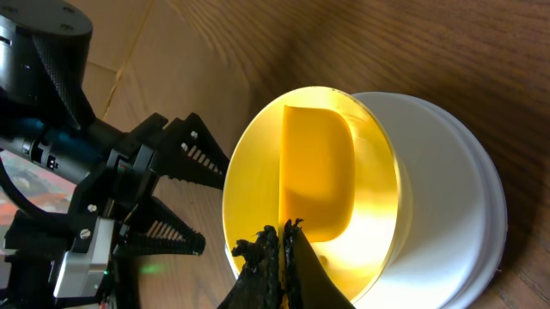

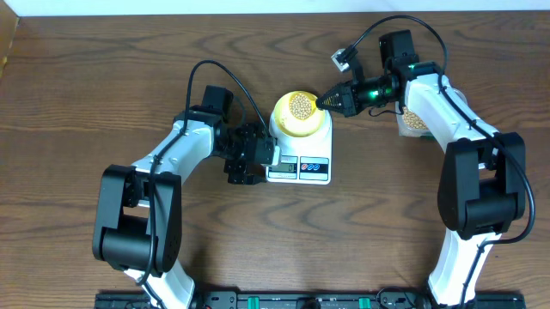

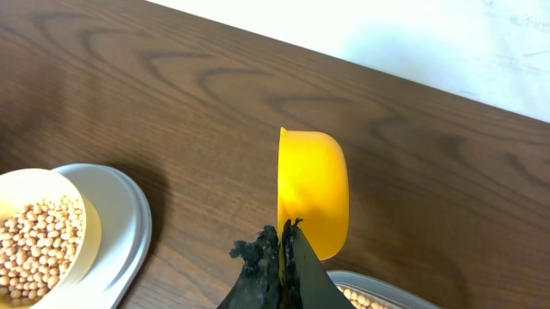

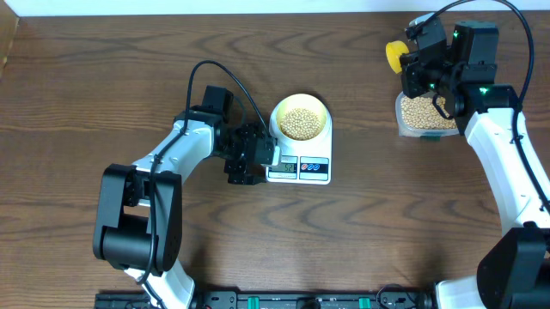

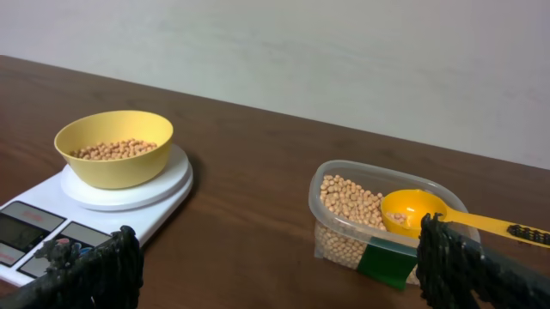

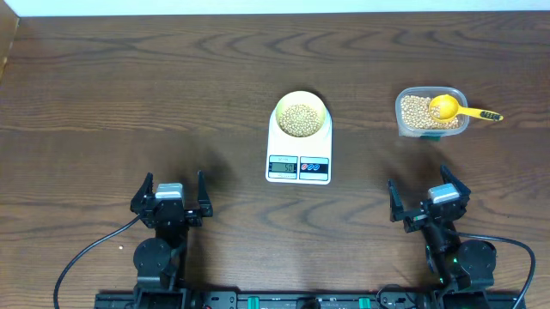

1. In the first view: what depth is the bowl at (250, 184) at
194 millimetres
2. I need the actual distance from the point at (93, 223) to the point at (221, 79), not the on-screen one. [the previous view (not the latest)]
428 millimetres
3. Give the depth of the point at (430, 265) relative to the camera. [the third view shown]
289 millimetres
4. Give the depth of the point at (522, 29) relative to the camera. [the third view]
280 millimetres
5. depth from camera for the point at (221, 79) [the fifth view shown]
625 millimetres
